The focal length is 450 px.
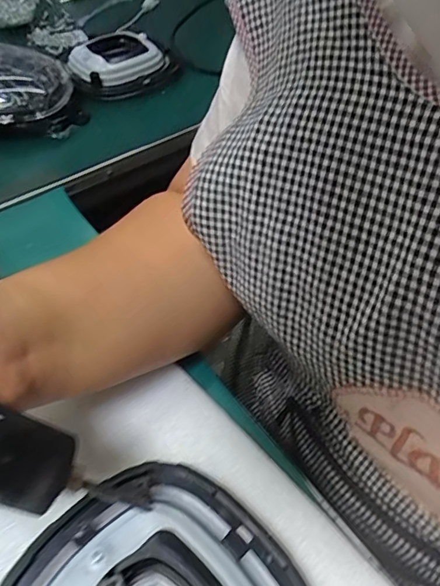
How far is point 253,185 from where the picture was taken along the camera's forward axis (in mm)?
222

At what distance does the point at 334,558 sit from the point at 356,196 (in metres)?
0.187

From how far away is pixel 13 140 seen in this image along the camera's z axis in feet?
1.463

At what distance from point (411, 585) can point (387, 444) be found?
16.8cm

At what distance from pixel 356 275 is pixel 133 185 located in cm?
37.1

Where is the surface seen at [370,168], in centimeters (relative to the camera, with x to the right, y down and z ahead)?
(6.4, -5.3, 19.0)

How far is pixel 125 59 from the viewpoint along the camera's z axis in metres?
0.537

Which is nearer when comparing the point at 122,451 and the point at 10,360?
the point at 10,360

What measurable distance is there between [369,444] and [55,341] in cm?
18.1

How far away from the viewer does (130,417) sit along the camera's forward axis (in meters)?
0.281

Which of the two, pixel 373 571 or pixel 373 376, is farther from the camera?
pixel 373 571

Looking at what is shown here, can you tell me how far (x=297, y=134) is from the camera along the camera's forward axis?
20.9 cm

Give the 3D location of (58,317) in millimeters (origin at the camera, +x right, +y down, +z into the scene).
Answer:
(-78, 12, 216)

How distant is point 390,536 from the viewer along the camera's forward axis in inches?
12.15

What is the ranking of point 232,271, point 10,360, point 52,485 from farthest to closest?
1. point 232,271
2. point 10,360
3. point 52,485

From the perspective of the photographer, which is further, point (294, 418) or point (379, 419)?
point (294, 418)

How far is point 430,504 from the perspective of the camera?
23.8 cm

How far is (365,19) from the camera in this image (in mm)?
194

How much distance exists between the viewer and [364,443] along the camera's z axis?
26.0cm

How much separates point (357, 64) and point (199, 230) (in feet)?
0.362

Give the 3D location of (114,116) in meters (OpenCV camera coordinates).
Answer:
(-0.120, -0.200, 0.506)

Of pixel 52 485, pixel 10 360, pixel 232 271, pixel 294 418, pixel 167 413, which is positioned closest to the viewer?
pixel 52 485

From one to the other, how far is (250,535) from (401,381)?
4.39 inches
